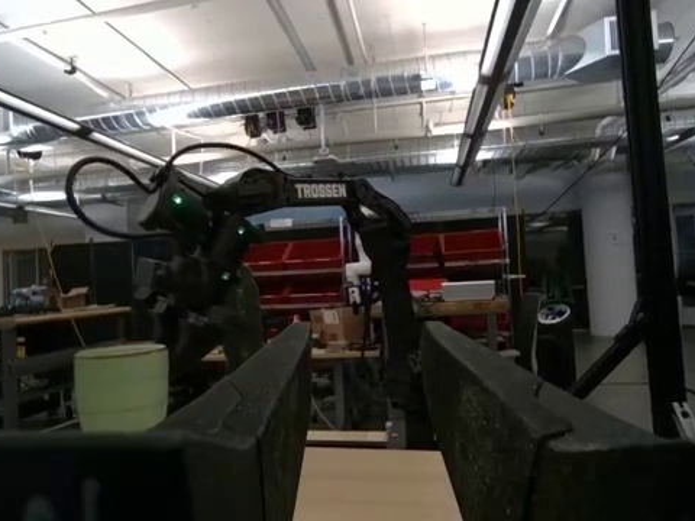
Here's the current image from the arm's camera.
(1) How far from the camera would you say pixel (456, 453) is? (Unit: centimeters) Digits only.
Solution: 8.7
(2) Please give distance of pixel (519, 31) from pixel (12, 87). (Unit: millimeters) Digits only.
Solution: 3715
